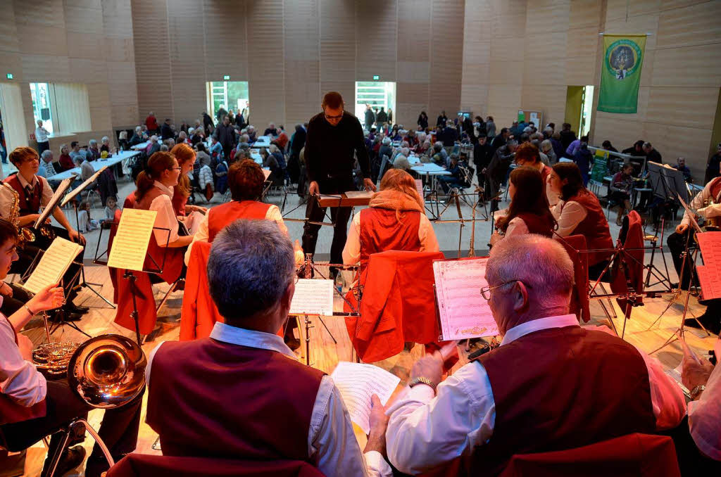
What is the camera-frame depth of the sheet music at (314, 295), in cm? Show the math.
Opposite edges: (292, 298), (333, 297)
Physical size across the line of sight ~ 22.3 cm
Apparent size = sqrt((333 - 292)**2 + (298 - 297)**2) = 41 px
Focal length ~ 580 px
Depth = focal length * physical size / apparent size = 580 * 22.3 / 41 = 315.5 cm
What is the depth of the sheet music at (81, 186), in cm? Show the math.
Opposite edges: (59, 205), (107, 166)
Physical size across the line of sight ~ 44.2 cm
Apparent size = sqrt((107 - 59)**2 + (205 - 166)**2) = 62 px
Depth = focal length * physical size / apparent size = 580 * 44.2 / 62 = 413.5 cm
